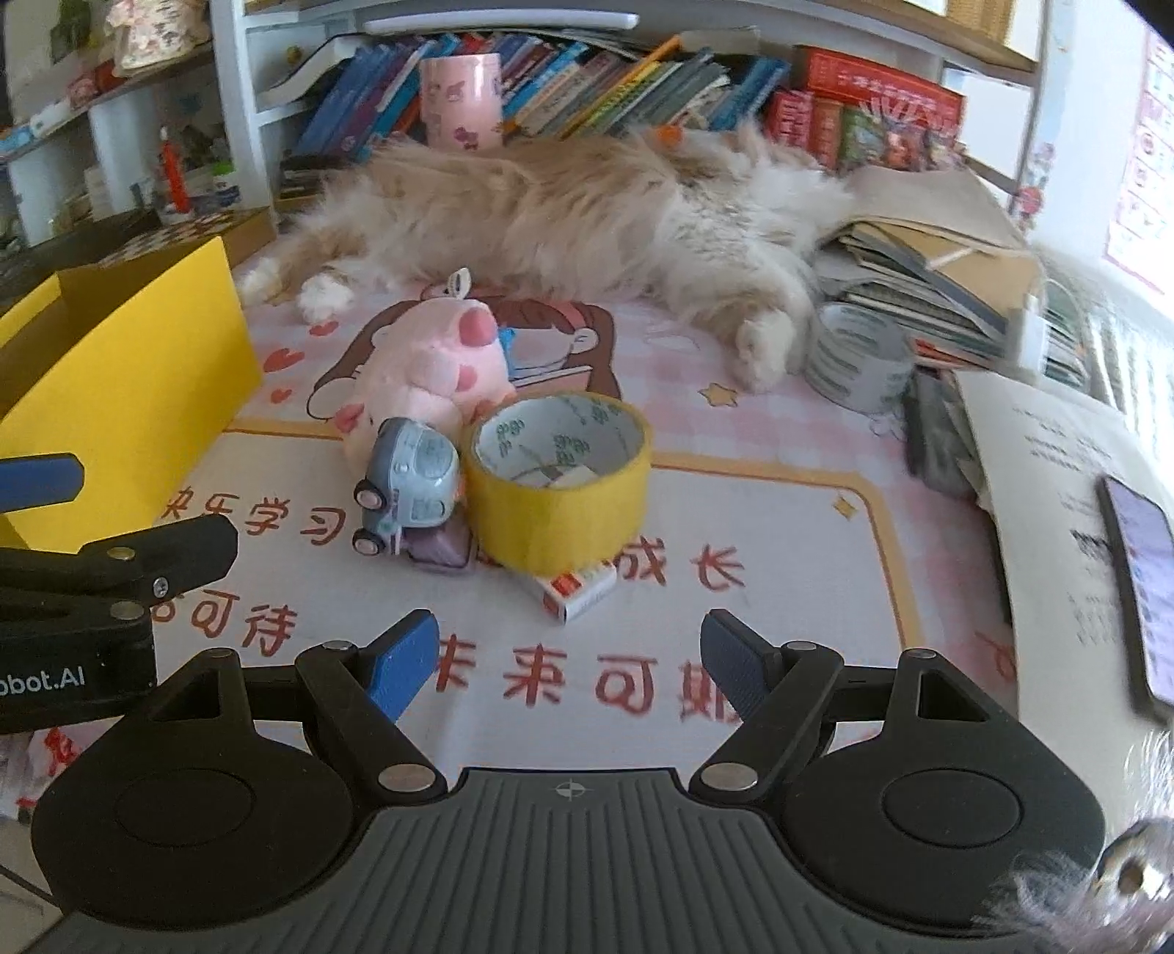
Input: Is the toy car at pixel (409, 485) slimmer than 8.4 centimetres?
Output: Yes
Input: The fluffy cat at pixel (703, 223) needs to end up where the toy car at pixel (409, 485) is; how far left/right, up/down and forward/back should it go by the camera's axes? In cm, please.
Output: 16.3 centimetres to the left / 20.1 centimetres down / 17.1 centimetres back
